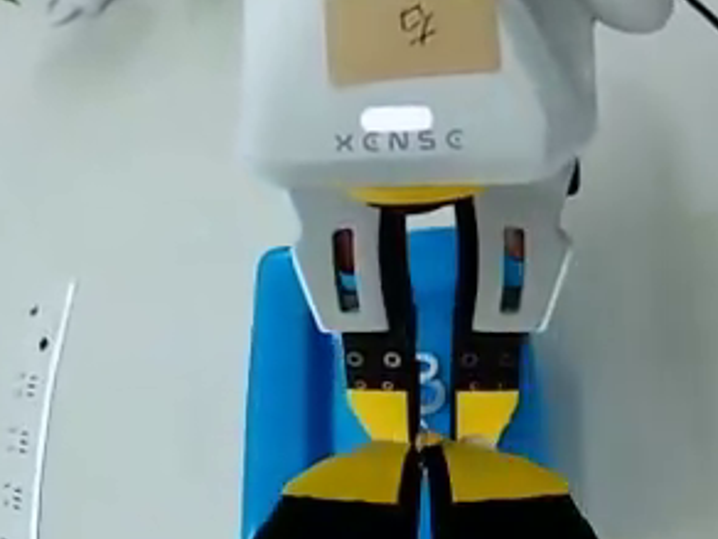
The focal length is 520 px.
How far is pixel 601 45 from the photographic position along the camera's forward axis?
12.75 inches

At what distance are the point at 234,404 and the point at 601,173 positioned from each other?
24.9 cm

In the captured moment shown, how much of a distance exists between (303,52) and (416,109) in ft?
0.063

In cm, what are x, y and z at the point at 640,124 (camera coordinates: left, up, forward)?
(-17.8, 9.0, 28.7)

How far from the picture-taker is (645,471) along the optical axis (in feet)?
0.672

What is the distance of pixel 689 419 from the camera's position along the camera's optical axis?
0.208 m

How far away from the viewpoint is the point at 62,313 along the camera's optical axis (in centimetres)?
33.8

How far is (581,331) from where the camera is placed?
244mm

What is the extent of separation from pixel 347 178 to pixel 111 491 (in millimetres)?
283

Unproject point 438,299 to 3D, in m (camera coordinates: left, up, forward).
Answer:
(-0.041, -0.016, 0.270)

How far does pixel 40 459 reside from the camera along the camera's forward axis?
288 millimetres

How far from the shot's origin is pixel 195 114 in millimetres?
394

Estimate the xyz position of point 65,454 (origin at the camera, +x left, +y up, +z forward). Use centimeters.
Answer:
(19.3, -12.4, 28.6)

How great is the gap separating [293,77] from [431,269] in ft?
0.619

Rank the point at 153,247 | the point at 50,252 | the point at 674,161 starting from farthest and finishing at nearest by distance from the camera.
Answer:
1. the point at 50,252
2. the point at 153,247
3. the point at 674,161

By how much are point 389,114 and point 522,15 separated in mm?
26

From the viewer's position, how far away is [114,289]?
33.4 cm

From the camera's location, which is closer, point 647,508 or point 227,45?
point 647,508

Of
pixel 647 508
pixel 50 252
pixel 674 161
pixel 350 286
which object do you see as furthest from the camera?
pixel 50 252

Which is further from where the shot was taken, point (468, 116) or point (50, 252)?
point (50, 252)

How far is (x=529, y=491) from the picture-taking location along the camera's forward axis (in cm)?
8.4

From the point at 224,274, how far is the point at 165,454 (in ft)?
0.380

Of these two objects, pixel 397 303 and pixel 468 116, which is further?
pixel 397 303
